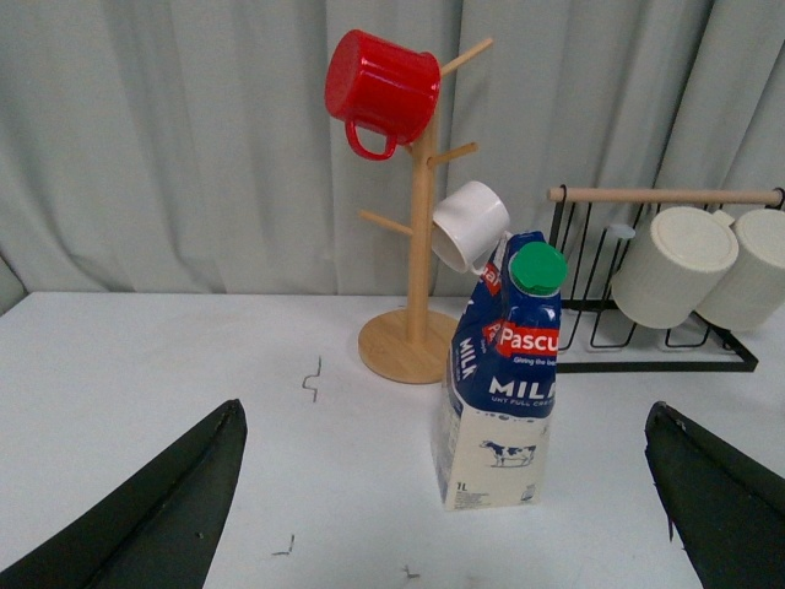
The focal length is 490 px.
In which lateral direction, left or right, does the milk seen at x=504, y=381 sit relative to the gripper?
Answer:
right
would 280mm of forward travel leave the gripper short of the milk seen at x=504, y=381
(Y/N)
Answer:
N
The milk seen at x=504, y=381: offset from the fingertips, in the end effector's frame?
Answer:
57mm to the right, 115mm down, 149mm forward
